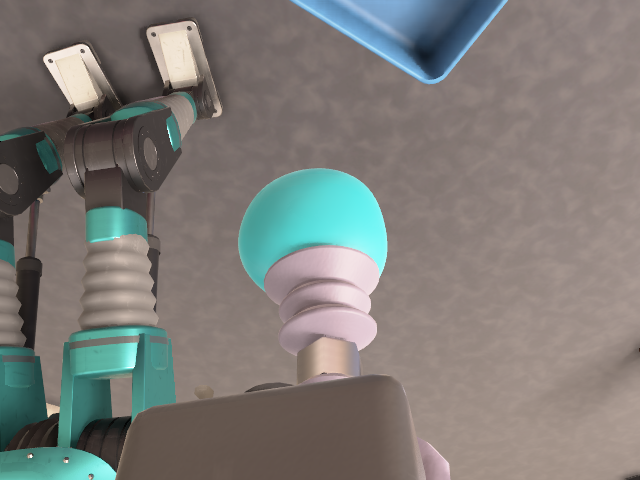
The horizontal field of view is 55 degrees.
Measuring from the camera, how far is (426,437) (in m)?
2.00

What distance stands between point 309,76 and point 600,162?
0.65 meters

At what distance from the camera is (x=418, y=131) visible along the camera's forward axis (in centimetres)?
125.5

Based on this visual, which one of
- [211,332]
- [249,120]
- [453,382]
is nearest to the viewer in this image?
[249,120]

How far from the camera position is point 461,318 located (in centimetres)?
162.5

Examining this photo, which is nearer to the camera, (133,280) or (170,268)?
(133,280)

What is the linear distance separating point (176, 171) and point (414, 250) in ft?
1.91

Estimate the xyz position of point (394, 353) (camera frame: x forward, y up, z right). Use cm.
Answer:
(171.8, -31.9, 20.9)

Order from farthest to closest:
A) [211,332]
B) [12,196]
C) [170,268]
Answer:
[211,332] > [170,268] > [12,196]

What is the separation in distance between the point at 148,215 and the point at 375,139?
0.56 metres

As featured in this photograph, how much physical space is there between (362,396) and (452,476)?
2.30 metres

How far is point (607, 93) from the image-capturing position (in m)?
1.20

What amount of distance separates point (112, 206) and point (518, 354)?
133.2 centimetres

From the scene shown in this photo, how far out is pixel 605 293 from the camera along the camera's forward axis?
1567 mm

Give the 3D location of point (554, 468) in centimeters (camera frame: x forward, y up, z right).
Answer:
(213.1, -79.6, 81.7)

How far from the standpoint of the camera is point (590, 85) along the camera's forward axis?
1191 millimetres

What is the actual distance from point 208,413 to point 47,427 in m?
0.72

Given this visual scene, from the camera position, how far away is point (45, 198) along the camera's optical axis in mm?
1359

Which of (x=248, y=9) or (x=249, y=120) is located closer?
(x=248, y=9)

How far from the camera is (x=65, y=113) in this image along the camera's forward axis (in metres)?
1.22

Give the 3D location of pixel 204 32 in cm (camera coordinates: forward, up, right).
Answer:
(111.8, 37.9, -21.1)

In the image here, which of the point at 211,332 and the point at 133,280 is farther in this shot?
the point at 211,332

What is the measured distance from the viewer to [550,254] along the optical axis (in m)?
1.48
